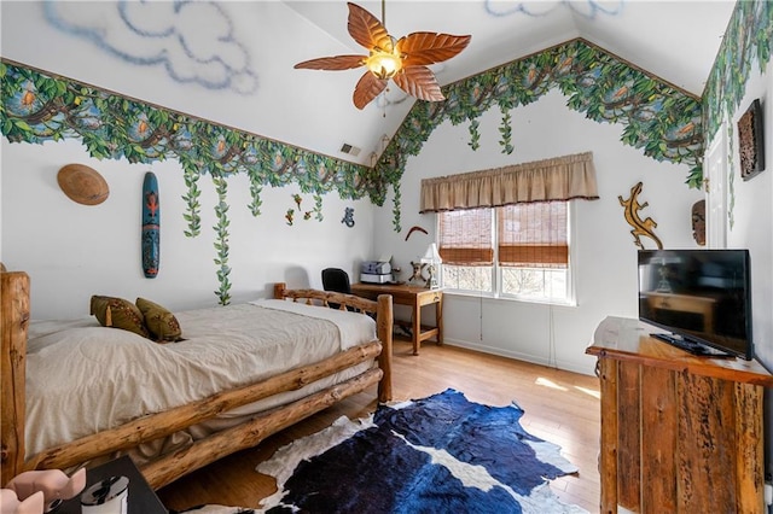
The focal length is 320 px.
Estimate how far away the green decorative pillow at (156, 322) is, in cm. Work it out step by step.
Edges: (137, 298), (182, 340)
Actual size ≈ 38.0 cm
Size in the image = √((182 - 137)² + (340 - 298)²) = 62 px
Distance = focal length · actual size / size in the image = 320 · 38.0 / 62 = 196.1 cm
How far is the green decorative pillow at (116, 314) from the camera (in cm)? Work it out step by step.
Edges: (91, 296), (149, 338)
Actual size ≈ 42.1 cm
Size in the image = √((149 - 91)² + (338 - 296)²) = 72 px
Distance = focal length · actual size / size in the image = 320 · 42.1 / 72 = 187.1 cm
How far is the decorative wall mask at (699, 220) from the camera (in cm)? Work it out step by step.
Edges: (698, 200), (699, 245)
Actual size ≈ 37.9 cm
Size in the image = √((699 - 698)² + (245 - 200)²) = 45 px
Distance = focal length · actual size / size in the image = 320 · 37.9 / 45 = 269.5 cm
